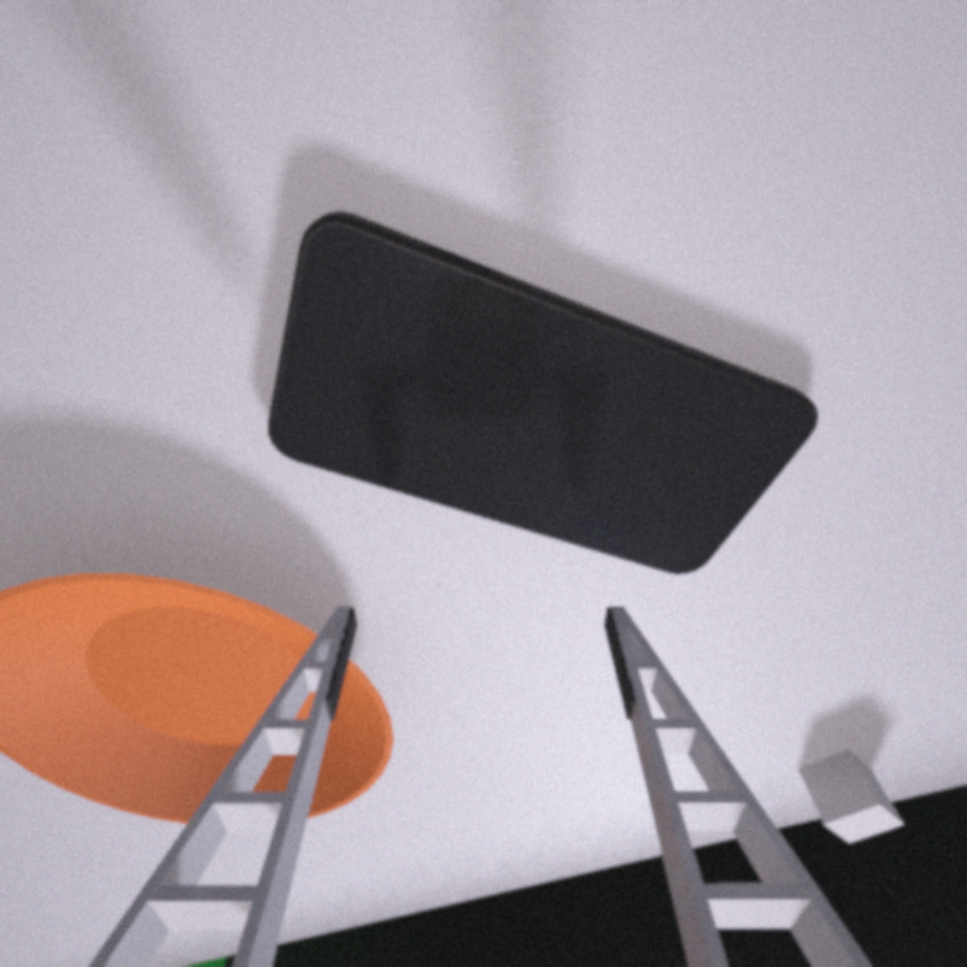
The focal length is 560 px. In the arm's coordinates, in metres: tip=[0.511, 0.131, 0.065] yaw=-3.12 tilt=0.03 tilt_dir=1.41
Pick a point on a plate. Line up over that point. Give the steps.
Plate: at (164, 693)
Spot straight below the gripper: (481, 520)
Gap right in the picture ≈ -0.132 m
Gap up in the picture ≈ -0.088 m
Picture right, in the arm's axes = (cos(yaw), sin(yaw)) = (cos(-3.12), sin(-3.12)) = (-1.000, -0.022)
Picture up, in the arm's axes = (-sin(yaw), cos(yaw)) = (0.022, -1.000)
Move = gap right × picture right + gap up × picture up = -0.132 × (-1.000, -0.022) + (-0.088) × (0.022, -1.000) = (0.130, 0.091) m
New position = tip + move = (0.511, 0.131) + (0.130, 0.091) = (0.641, 0.222) m
Length of the move = √(0.130² + 0.091²) = 0.159 m
Already lined up (within 0.02 m)? 0.159 ≥ 0.02, so no
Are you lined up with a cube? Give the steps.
Cube: at (848, 796)
Spot straight below the gripper: (481, 520)
Gap right in the picture ≈ 0.165 m
Gap up in the picture ≈ -0.144 m
Picture right, in the arm's axes = (cos(yaw), sin(yaw)) = (cos(-3.12), sin(-3.12)) = (-1.000, -0.022)
Picture up, in the arm's axes = (-sin(yaw), cos(yaw)) = (0.022, -1.000)
Move = gap right × picture right + gap up × picture up = 0.165 × (-1.000, -0.022) + (-0.144) × (0.022, -1.000) = (-0.168, 0.140) m
New position = tip + move = (0.511, 0.131) + (-0.168, 0.140) = (0.343, 0.271) m
Length of the move = √((-0.168)² + 0.140²) = 0.219 m
Lined up (within 0.02 m)? 0.219 ≥ 0.02, so no
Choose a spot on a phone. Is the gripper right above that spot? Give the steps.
Phone: at (520, 401)
Spot straight below the gripper: (481, 520)
Gap right in the picture ≈ 0.011 m
Gap up in the picture ≈ 0.048 m
Picture right, in the arm's axes = (cos(yaw), sin(yaw)) = (cos(-3.12), sin(-3.12)) = (-1.000, -0.022)
Picture up, in the arm's axes = (-sin(yaw), cos(yaw)) = (0.022, -1.000)
Move = gap right × picture right + gap up × picture up = 0.011 × (-1.000, -0.022) + 0.048 × (0.022, -1.000) = (-0.010, -0.048) m
New position = tip + move = (0.511, 0.131) + (-0.010, -0.048) = (0.501, 0.083) m
Length of the move = √((-0.010)² + (-0.048)²) = 0.049 m
Lined up (within 0.02 m)? 0.049 ≥ 0.02, so no
